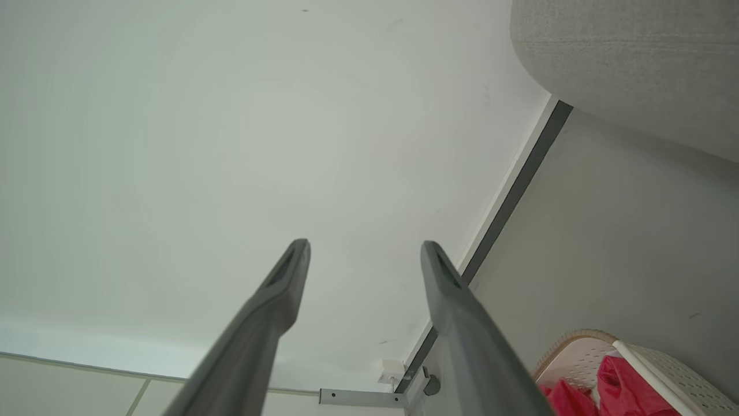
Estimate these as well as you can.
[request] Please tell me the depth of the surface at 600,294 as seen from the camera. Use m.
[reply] 0.488 meters
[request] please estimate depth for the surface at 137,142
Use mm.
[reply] 592 millimeters
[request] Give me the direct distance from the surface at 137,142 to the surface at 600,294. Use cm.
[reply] 96.6 centimeters
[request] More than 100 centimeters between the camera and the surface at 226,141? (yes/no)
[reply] No
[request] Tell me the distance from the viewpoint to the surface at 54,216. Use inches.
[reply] 26.2 inches
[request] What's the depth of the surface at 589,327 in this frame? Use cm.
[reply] 49.5 centimeters
